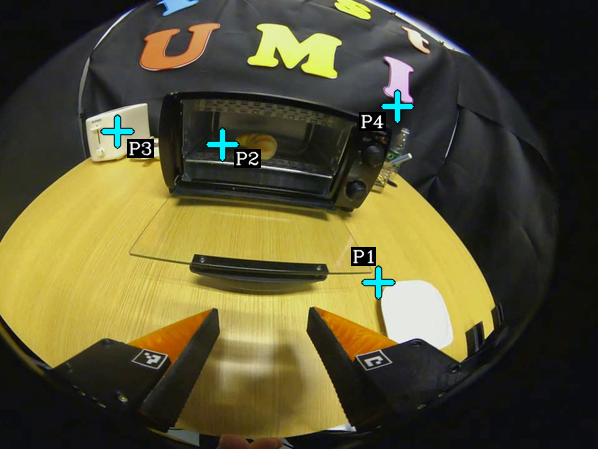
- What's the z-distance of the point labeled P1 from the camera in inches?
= 9.3
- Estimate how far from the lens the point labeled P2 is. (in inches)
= 12.0
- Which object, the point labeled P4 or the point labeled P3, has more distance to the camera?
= point labeled P4
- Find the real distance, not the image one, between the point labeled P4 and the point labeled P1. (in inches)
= 31.2
